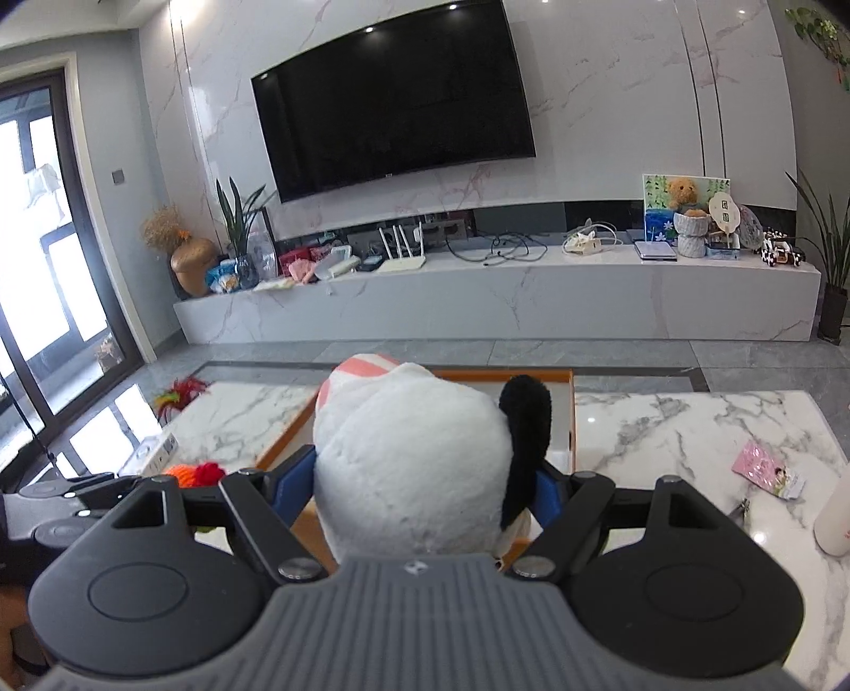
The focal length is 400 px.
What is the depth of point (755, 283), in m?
1.050
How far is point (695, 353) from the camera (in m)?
1.183
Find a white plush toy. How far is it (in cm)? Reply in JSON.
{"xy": [409, 463], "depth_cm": 10.2}
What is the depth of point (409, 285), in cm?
157.7
